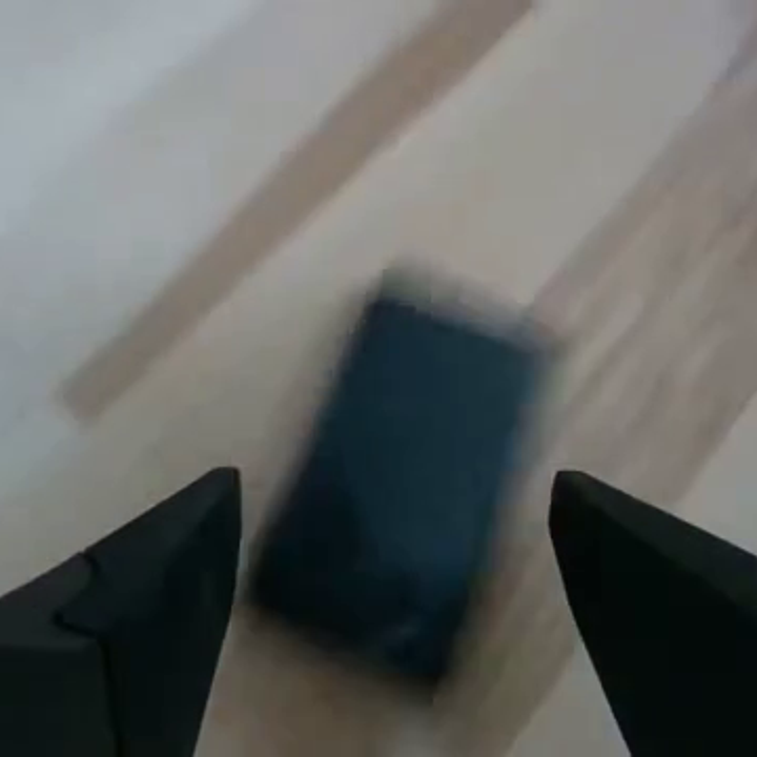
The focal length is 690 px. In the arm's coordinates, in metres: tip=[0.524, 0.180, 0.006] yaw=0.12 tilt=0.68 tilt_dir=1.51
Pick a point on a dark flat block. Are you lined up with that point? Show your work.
Dark flat block: pixel (406, 484)
Going straight down, the gripper lands at: (400, 500)
Error right in the image ≈ 0.001 m
Error up in the image ≈ 0.003 m
Image right, in the arm's axes = (cos(yaw), sin(yaw)) = (cos(0.12), sin(0.12)) = (0.993, 0.120)
Image up, in the arm's axes = (-sin(yaw), cos(yaw)) = (-0.120, 0.993)
Move = error right · image right + error up · image up = 0.001 · (0.993, 0.120) + 0.003 · (-0.120, 0.993) = (0.001, 0.003) m
Goal = tip + move = (0.524, 0.180) + (0.001, 0.003) = (0.525, 0.183) m
Length of the move = √(0.001² + 0.003²) = 0.003 m
Lined up (within 0.02 m)? 0.003 < 0.02, so yes
